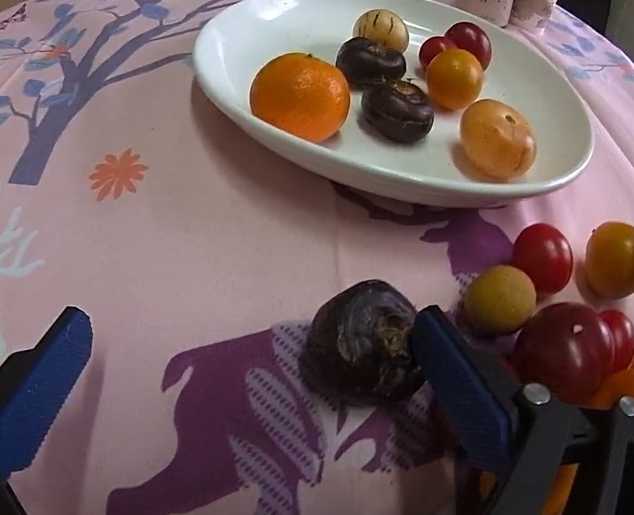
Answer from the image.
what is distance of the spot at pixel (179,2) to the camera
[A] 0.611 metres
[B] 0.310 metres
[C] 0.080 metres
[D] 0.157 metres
B
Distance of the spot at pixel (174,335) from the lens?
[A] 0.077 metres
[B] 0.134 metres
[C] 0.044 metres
B
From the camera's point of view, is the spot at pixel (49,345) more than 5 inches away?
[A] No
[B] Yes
A
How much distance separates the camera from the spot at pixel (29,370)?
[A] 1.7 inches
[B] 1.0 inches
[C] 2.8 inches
C
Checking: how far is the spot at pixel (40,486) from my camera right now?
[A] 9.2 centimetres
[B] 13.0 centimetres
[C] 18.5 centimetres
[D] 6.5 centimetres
A
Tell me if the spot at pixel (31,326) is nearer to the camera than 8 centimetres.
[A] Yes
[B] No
B
